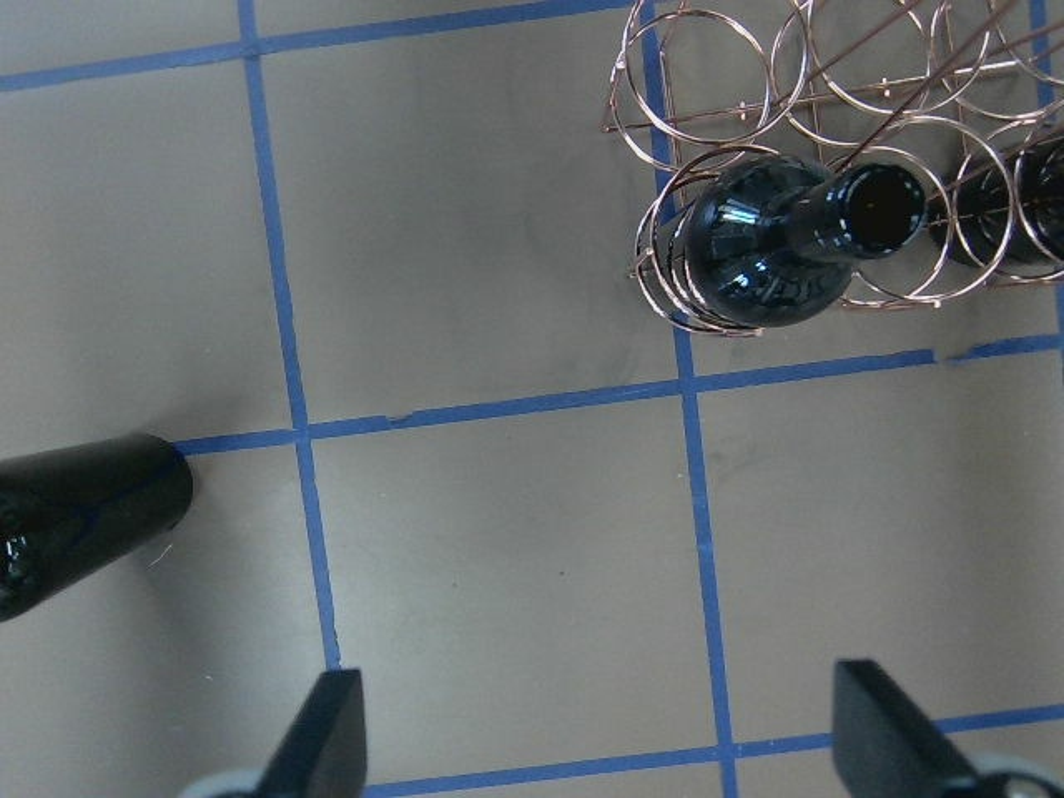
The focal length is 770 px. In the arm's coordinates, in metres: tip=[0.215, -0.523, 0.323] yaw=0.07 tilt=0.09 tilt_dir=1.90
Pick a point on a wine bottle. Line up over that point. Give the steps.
Wine bottle: pixel (770, 241)
Going straight down, the gripper lands at: (569, 487)
Offset right in the image ≈ 0.074 m
Offset up in the image ≈ 0.115 m
Image right, in the arm's axes = (cos(yaw), sin(yaw)) = (cos(0.07), sin(0.07)) = (0.998, 0.070)
Image up, in the arm's axes = (-sin(yaw), cos(yaw)) = (-0.070, 0.998)
Move = offset right · image right + offset up · image up = 0.074 · (0.998, 0.070) + 0.115 · (-0.070, 0.998) = (0.066, 0.120) m
Target = tip + move = (0.215, -0.523) + (0.066, 0.120) = (0.281, -0.403) m
Distance to move = √(0.066² + 0.120²) = 0.137 m
Lined up already (within 0.02 m)? 0.137 ≥ 0.02, so no
